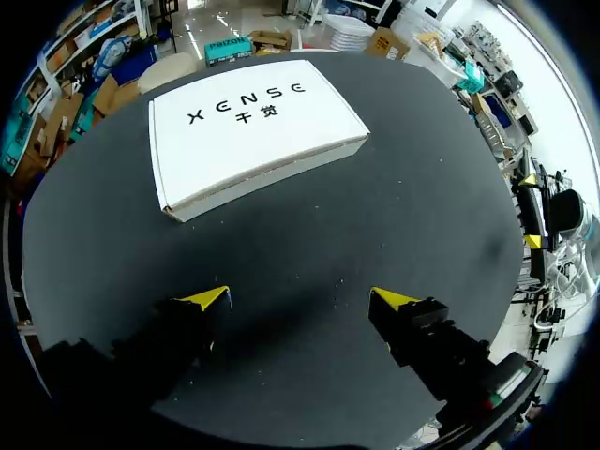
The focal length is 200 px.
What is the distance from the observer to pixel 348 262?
0.589 feet

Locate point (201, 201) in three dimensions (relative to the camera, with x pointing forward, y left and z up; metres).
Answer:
(0.137, 0.077, 0.015)

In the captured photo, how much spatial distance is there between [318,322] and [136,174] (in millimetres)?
241

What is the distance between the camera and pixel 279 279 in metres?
0.163

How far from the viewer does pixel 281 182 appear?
186 mm

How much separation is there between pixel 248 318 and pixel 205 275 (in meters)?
0.052

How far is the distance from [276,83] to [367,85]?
0.645 feet

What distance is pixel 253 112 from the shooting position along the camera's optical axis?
144 mm

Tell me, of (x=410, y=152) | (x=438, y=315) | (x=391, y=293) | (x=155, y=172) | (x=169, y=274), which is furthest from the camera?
(x=410, y=152)

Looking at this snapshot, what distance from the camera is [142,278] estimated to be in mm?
135

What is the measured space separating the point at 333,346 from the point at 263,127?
0.655 ft

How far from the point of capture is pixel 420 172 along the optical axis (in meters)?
0.231

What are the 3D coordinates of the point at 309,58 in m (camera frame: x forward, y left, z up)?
(0.257, -0.014, 0.280)

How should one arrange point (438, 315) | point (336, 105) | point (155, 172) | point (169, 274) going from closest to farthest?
point (438, 315) → point (155, 172) → point (169, 274) → point (336, 105)

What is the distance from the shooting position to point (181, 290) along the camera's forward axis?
14.2 centimetres

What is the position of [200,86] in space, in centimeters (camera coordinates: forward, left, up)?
(14.2, 9.9, 13.1)

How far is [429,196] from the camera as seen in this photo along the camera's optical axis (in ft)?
0.736

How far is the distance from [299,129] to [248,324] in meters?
0.168

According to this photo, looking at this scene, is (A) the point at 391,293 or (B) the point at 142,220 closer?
(A) the point at 391,293

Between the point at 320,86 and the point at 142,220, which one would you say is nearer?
the point at 142,220

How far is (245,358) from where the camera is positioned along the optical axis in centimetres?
13.8

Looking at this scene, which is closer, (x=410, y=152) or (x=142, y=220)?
(x=142, y=220)

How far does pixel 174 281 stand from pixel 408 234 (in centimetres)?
24.3
